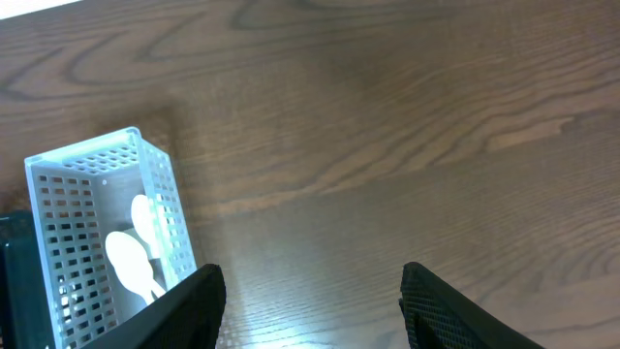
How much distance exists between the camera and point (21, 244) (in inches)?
15.19

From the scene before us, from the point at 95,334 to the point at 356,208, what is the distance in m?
0.327

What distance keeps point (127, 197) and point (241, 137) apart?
6.55 inches

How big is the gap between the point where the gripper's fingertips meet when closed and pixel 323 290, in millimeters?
311

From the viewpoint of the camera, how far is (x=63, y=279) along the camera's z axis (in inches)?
12.77

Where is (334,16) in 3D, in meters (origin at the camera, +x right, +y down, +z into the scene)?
(0.038, -0.214, 0.430)

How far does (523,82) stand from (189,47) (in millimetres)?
451

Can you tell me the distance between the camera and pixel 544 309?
374 mm

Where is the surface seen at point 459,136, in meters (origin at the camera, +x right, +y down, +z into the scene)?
(0.197, -0.047, 0.404)

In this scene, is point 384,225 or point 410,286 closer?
point 410,286

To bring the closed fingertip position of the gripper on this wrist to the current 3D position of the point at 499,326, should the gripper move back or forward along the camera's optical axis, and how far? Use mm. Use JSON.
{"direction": "back", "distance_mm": 36}

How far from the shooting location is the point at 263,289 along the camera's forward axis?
387 mm

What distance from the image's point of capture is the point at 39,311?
37.9 cm

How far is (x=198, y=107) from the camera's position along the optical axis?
0.420 m

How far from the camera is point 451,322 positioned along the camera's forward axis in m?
0.064

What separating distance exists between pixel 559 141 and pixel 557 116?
0.032 m

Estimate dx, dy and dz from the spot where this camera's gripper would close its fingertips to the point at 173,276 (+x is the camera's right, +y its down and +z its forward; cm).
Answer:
(-13.4, 7.0, 22.1)

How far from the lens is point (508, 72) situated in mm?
414

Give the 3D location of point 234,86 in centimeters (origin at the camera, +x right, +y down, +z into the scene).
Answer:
(-9.7, -11.6, 42.2)

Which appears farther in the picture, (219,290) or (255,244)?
(255,244)

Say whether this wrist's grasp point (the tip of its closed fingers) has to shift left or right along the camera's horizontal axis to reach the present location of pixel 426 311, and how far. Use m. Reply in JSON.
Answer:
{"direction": "right", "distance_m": 0.029}

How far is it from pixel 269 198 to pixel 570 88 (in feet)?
1.370

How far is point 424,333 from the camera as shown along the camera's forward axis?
80 mm

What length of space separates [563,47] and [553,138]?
0.125m

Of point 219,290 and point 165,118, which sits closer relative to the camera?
point 219,290
